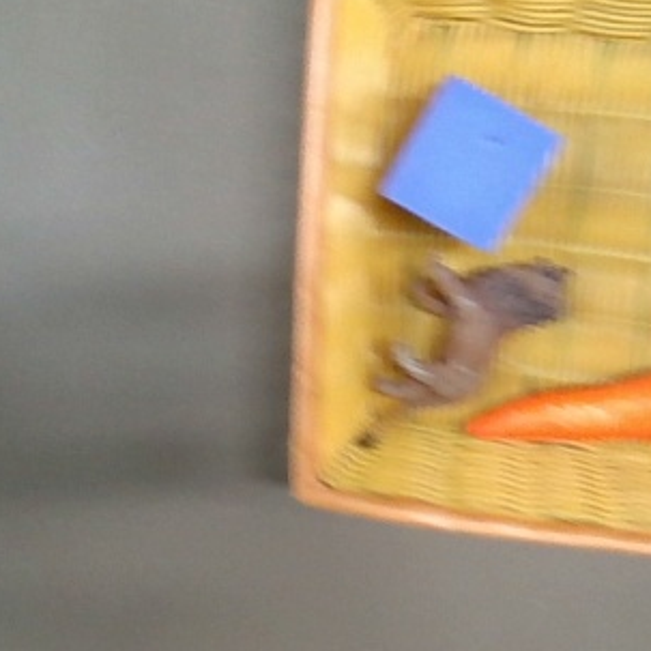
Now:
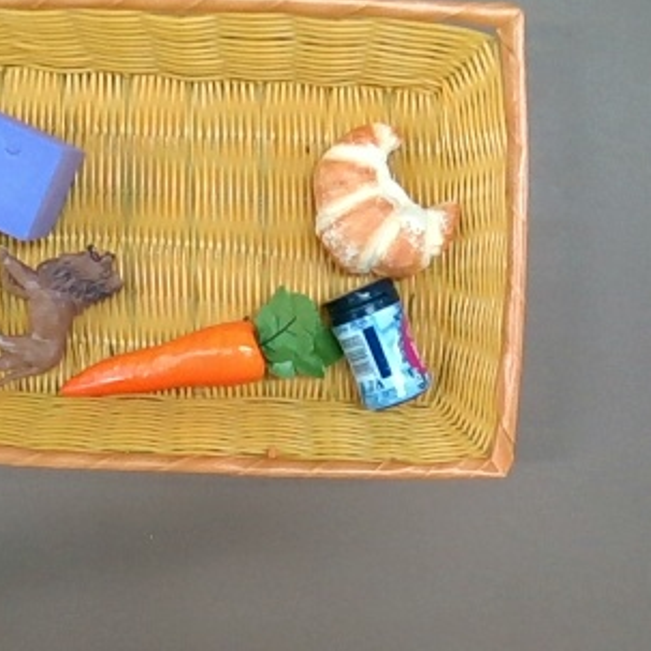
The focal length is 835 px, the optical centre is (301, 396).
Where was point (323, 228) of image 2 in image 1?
out of view
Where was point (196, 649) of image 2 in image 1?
out of view
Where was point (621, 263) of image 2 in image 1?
out of view
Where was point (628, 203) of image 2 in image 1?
out of view
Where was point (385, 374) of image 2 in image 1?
out of view
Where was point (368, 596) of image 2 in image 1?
out of view
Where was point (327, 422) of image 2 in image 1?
out of view
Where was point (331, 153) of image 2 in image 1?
out of view
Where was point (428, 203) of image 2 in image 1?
out of view
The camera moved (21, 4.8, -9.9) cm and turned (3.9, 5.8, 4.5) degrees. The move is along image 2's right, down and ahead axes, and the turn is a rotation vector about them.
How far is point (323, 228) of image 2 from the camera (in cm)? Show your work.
Same point in image 1: out of view, so can't triangulate
Depth: about 52.5 cm
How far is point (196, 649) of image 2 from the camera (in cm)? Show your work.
Same point in image 1: out of view, so can't triangulate
Depth: about 60.4 cm
